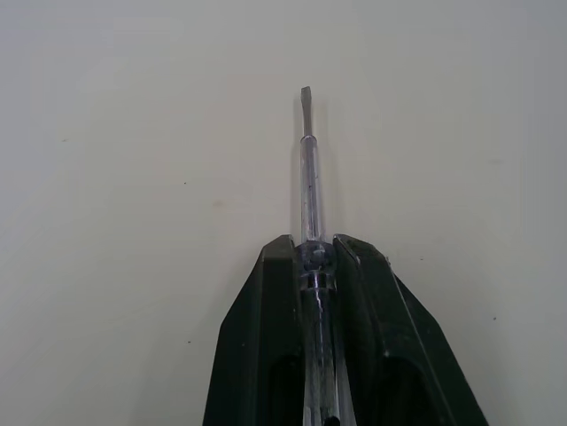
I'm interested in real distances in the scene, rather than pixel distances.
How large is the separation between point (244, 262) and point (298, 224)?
0.020 m

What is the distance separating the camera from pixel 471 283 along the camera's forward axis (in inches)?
3.86

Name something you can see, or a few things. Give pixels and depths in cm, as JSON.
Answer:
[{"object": "thin screwdriver", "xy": [305, 169], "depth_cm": 11.1}]

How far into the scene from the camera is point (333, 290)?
0.289ft

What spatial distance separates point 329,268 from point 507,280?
2.06 inches

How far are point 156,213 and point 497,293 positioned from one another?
0.339 feet

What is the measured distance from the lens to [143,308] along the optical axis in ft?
0.317

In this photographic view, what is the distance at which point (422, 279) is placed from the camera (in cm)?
9.9

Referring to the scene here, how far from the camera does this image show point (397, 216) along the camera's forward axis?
0.109 metres

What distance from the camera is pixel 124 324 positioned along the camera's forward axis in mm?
95

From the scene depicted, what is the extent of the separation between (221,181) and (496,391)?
0.096 metres

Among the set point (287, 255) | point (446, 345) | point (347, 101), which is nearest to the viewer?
point (446, 345)

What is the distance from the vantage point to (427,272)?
10.0cm

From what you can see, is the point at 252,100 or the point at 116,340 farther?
the point at 252,100

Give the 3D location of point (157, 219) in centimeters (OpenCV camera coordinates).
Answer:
(-4.0, 0.2, 10.9)

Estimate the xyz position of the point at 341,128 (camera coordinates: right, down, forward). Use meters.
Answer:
(0.020, -0.031, 0.125)

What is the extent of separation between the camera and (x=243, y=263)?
0.335ft

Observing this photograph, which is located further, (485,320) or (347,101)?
(347,101)
